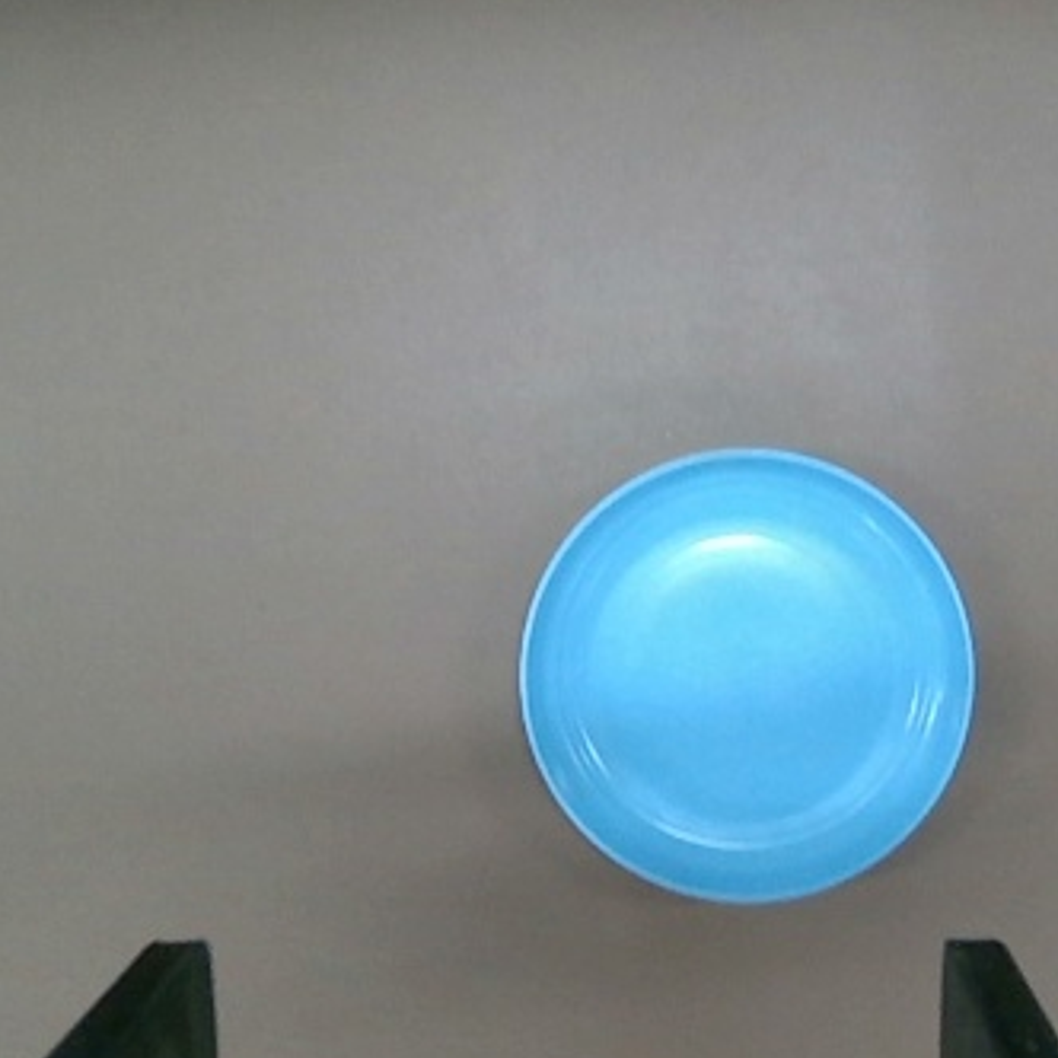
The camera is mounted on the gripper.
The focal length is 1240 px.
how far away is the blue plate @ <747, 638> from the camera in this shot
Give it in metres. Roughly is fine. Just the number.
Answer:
0.55
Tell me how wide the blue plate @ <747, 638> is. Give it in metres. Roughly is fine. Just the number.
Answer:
0.19
